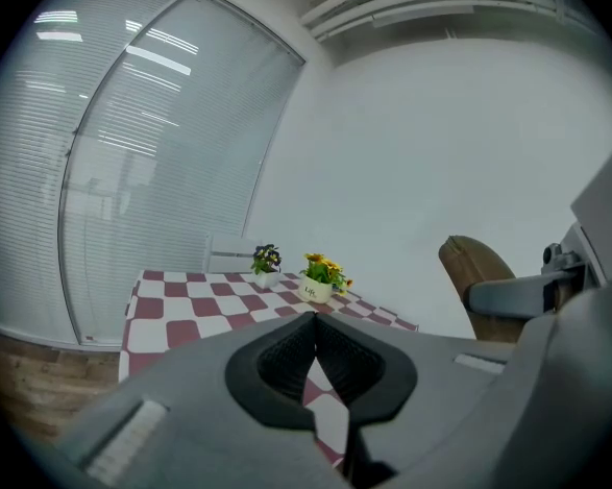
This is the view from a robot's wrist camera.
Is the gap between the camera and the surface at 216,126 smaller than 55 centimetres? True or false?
False
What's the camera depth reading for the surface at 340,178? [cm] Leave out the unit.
78.4
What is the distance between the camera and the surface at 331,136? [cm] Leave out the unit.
82.2
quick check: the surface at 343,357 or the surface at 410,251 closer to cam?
surface at 343,357
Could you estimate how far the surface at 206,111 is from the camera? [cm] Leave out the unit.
63.6
